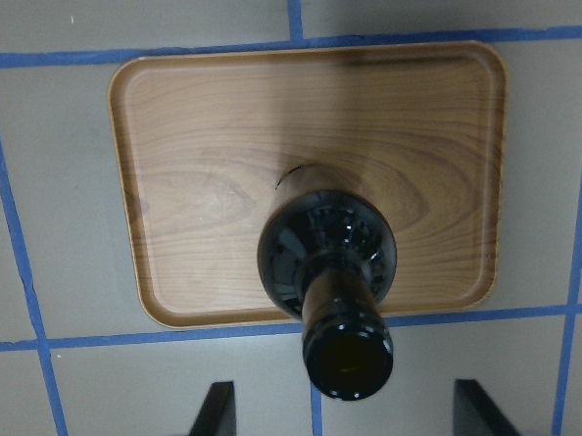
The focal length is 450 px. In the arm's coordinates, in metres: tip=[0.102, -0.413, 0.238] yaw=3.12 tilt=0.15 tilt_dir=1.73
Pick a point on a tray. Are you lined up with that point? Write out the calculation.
Tray: at (406, 120)
Spot straight below the gripper: (342, 399)
Gap right in the picture ≈ 0.074 m
Gap up in the picture ≈ 0.096 m
Picture right, in the arm's axes = (cos(yaw), sin(yaw)) = (cos(3.12), sin(3.12)) = (-1.000, 0.022)
Picture up, in the arm's axes = (-sin(yaw), cos(yaw)) = (-0.022, -1.000)
Move = gap right × picture right + gap up × picture up = 0.074 × (-1.000, 0.022) + 0.096 × (-0.022, -1.000) = (-0.076, -0.094) m
New position = tip + move = (0.102, -0.413) + (-0.076, -0.094) = (0.026, -0.507) m
Distance to move = √((-0.076)² + (-0.094)²) = 0.121 m
Lined up (within 0.02 m)? 0.121 ≥ 0.02, so no
